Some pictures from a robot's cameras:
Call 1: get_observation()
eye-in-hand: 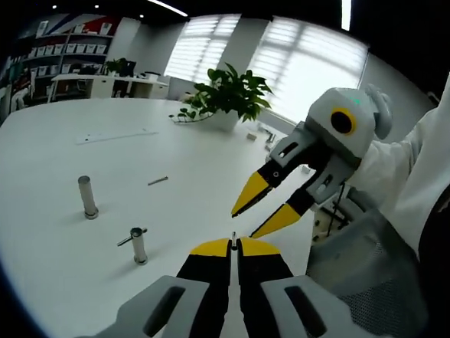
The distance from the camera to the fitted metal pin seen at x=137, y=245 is 14 cm.
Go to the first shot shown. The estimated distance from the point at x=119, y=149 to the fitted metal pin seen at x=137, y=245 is 31 cm.
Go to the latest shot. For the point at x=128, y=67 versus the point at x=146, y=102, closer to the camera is the point at x=146, y=102.
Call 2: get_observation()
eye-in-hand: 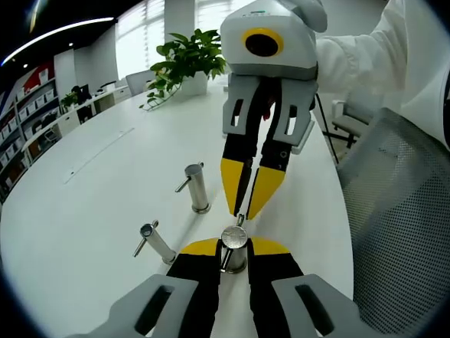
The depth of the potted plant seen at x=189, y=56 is 59 cm.
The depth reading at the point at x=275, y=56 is 9 cm.
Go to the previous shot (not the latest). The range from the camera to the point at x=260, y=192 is 15 cm.
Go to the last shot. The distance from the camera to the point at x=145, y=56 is 237 cm.
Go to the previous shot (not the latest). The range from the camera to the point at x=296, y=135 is 17 cm.
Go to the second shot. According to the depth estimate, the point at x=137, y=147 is 36 cm from the camera.
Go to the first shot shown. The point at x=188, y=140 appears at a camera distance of 56 cm.
